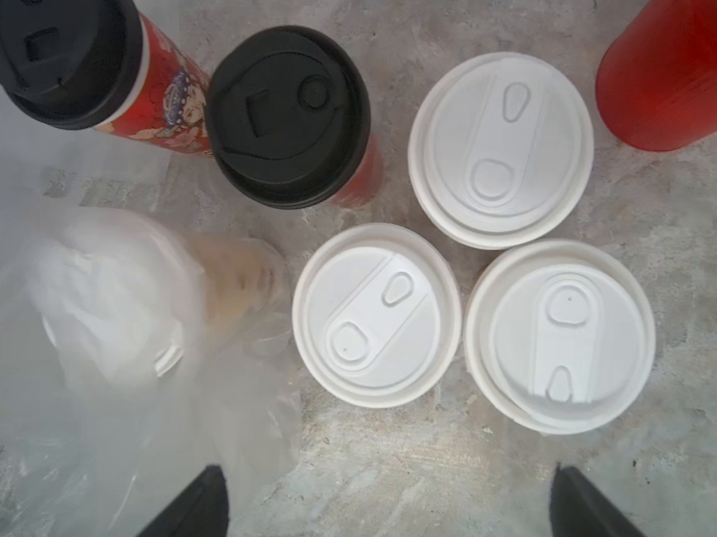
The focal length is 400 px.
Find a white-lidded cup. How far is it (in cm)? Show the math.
Pixel: (500, 151)
Edges: (410, 175), (591, 124)
Size in the image = √((591 - 410)² + (175 - 124)²) = 188 px
True size ≈ 8.9 cm
Distance from the camera = focal length × true size / size in the image = 400 × 8.9 / 188 = 18.9 cm
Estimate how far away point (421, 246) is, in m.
0.204
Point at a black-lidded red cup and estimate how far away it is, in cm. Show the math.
Pixel: (289, 106)
Edges: (210, 141), (369, 106)
Size in the image = √((369 - 210)² + (141 - 106)²) = 163 px
True size ≈ 8.2 cm
Distance from the camera = focal length × true size / size in the image = 400 × 8.2 / 163 = 20.1 cm
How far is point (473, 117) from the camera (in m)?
0.195
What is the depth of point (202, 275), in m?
0.235
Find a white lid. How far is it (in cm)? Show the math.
Pixel: (560, 318)
Edges: (466, 337), (655, 337)
Size in the image = 655 - 466 = 189 px
True size ≈ 8.7 cm
Distance from the camera = focal length × true size / size in the image = 400 × 8.7 / 189 = 18.4 cm
